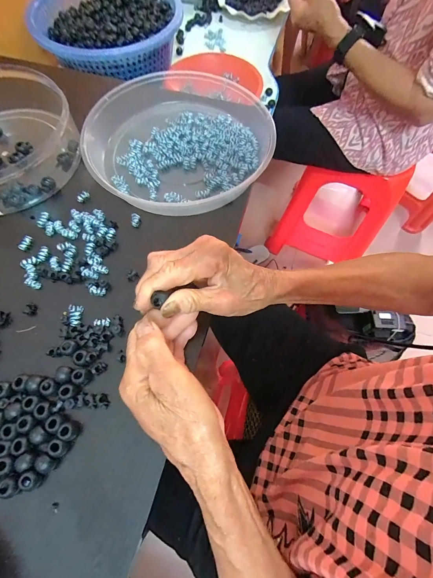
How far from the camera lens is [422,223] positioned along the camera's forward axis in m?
1.220

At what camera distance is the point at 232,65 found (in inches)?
23.73

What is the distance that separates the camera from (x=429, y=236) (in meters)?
1.271

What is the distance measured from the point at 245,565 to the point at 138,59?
0.698 meters

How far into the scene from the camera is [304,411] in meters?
0.351

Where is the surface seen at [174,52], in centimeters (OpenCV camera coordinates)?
(-9.6, -54.4, 65.5)

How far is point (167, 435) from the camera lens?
190mm

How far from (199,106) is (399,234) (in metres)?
1.197

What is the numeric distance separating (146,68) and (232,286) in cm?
52.5

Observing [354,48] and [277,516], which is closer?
[277,516]

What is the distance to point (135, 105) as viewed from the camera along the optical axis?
20.25 inches

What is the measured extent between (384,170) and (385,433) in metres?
0.675

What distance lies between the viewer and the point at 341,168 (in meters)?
0.745

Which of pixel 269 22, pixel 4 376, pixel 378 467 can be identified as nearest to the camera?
pixel 378 467

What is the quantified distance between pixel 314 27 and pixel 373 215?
1.732 ft

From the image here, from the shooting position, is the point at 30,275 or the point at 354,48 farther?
the point at 354,48

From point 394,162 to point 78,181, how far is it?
2.283ft

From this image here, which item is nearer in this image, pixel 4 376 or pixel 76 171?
pixel 4 376

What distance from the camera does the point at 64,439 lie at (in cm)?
23.8

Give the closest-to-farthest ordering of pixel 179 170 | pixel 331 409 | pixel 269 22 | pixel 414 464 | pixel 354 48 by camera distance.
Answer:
pixel 414 464
pixel 331 409
pixel 179 170
pixel 354 48
pixel 269 22

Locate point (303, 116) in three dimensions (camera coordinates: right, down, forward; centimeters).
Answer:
(21.4, -42.4, 69.8)

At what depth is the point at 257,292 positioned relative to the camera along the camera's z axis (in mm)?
254

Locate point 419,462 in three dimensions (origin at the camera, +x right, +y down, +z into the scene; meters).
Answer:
(0.131, 0.112, 0.184)
